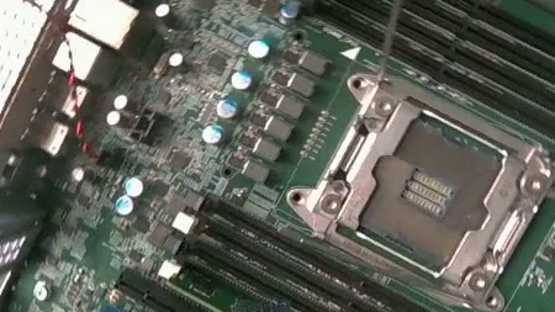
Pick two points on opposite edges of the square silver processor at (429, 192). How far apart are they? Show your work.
True size ≈ 8.5 cm
Opposite edges: (339, 144), (519, 240)
Size in pixels = √((519 - 339)² + (240 - 144)²) = 204 px
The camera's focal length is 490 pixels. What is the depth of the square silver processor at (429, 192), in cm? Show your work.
Depth = focal length · true size / size in pixels = 490 · 8.5 / 204 = 20.4 cm
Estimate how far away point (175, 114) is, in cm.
21.5
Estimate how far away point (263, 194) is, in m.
0.213
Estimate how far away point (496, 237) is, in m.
0.201
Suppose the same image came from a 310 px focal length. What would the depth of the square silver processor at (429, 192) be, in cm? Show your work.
Depth = focal length · true size / size in pixels = 310 · 8.5 / 204 = 12.9 cm
